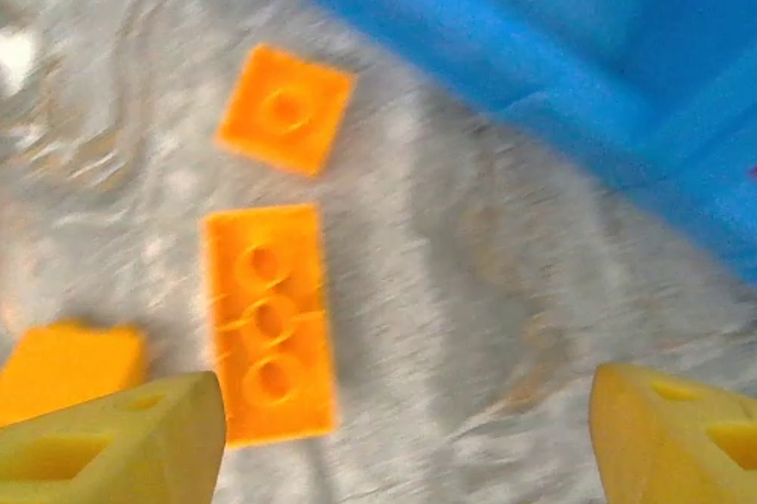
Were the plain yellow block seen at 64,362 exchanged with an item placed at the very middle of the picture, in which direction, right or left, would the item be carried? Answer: left
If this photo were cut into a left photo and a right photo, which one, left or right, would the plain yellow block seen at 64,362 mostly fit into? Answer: left
